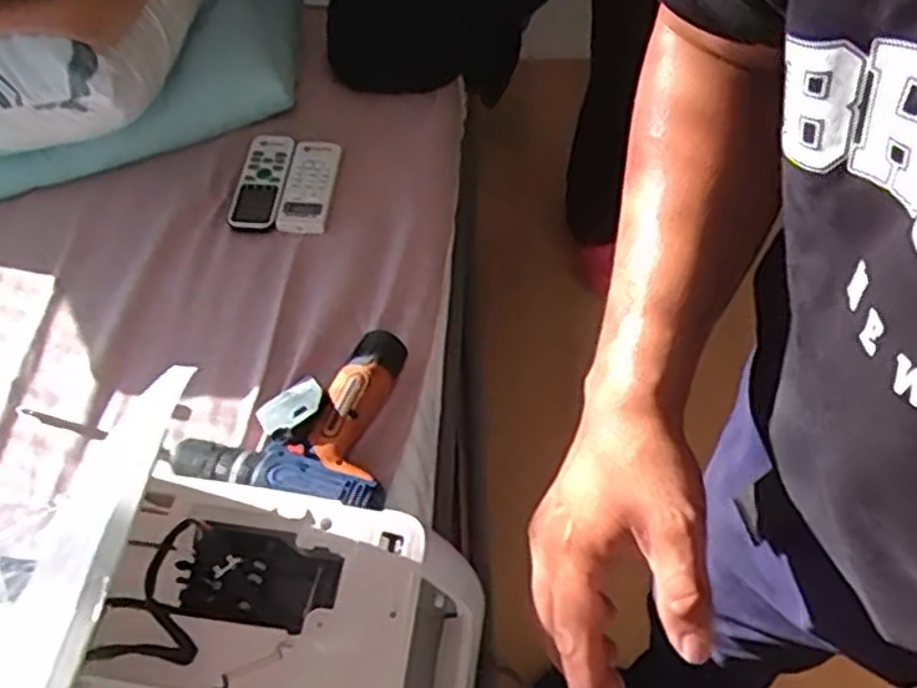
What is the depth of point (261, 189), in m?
0.934
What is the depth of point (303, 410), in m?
0.764
